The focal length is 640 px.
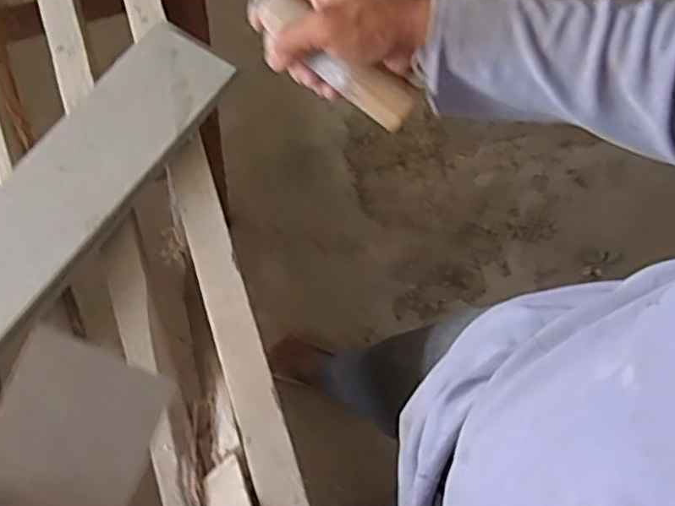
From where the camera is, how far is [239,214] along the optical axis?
4.688 ft

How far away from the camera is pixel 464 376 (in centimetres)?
43.2

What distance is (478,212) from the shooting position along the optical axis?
155.9cm

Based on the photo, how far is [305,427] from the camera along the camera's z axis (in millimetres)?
1267

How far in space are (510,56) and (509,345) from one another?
0.186 m

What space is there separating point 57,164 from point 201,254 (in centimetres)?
15.0

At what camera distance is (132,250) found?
0.554m

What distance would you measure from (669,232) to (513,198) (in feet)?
1.107

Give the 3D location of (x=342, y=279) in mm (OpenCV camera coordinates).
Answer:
(1, 65, 1475)

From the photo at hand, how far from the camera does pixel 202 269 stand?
0.552 metres

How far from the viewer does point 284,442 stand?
504mm

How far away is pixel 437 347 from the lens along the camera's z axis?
61.2 cm

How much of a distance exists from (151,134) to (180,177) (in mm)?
46

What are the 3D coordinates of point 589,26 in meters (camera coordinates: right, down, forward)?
(0.144, -0.132, 0.410)

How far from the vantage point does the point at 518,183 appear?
60.46 inches

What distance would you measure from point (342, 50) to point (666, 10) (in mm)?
188

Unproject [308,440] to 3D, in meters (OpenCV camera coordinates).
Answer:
(-0.066, 0.378, 1.257)
